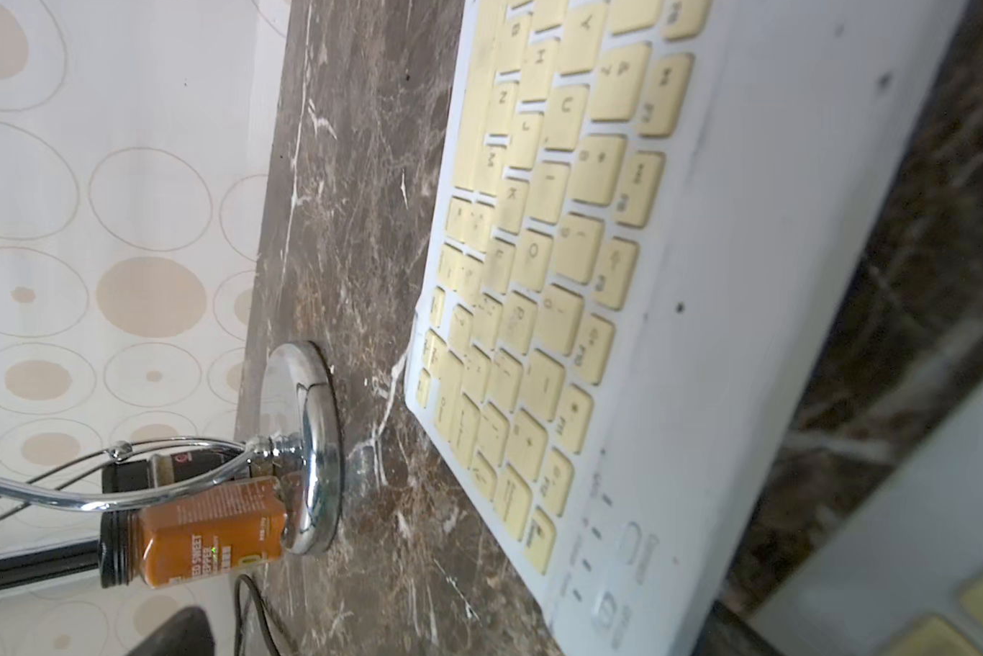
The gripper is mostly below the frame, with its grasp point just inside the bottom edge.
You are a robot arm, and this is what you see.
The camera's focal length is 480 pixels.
What forward distance along the tool axis separates the fingertips from the orange spice jar? Roughly is fine.

about 0.15m

What's the horizontal offset of the orange spice jar from the tool tip in this view? Roughly is fine.

left by 0.17m

